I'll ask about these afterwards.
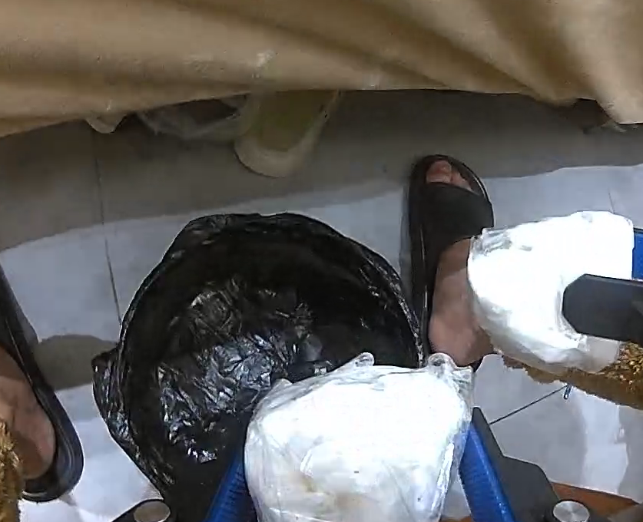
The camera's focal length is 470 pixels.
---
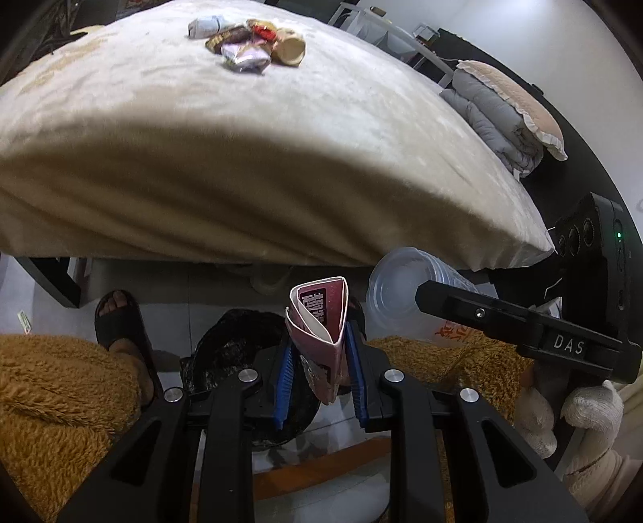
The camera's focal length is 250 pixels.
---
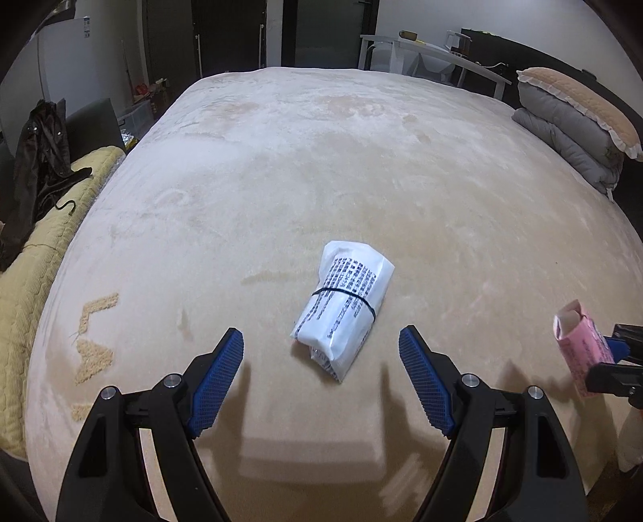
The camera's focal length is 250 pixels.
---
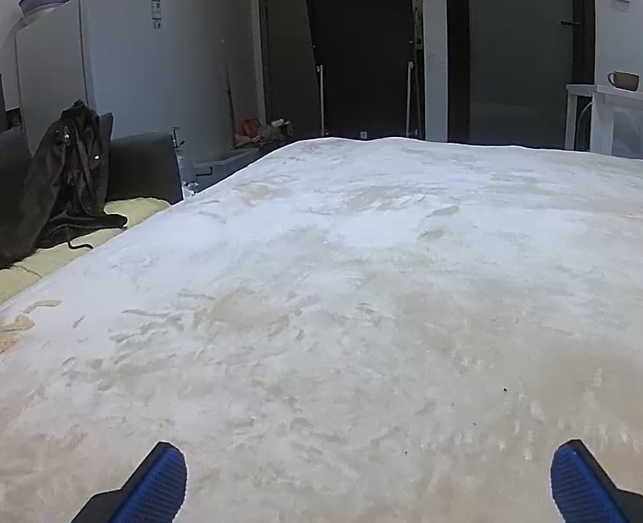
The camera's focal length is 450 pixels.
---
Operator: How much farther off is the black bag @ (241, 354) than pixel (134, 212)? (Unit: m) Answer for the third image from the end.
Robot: 0.338 meters
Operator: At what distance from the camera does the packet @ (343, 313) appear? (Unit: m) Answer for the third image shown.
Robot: 0.125 meters
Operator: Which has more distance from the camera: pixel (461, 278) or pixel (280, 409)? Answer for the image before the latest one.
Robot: pixel (461, 278)
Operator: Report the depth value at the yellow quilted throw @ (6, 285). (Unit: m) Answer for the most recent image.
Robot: 0.893 meters
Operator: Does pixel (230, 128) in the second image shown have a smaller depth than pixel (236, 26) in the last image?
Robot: yep
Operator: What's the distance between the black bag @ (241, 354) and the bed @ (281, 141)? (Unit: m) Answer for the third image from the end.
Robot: 0.471 meters
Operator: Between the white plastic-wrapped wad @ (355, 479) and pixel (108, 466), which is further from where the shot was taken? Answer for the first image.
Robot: pixel (108, 466)
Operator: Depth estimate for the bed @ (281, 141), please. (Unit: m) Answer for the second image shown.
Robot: 0.160 meters
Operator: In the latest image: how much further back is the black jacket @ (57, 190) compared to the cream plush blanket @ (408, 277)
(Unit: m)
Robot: 0.747 meters
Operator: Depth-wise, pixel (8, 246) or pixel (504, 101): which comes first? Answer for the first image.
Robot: pixel (8, 246)
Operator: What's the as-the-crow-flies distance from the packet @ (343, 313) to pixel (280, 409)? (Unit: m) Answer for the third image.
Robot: 0.068 meters
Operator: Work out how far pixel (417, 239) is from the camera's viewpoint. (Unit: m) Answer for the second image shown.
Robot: 0.336 meters
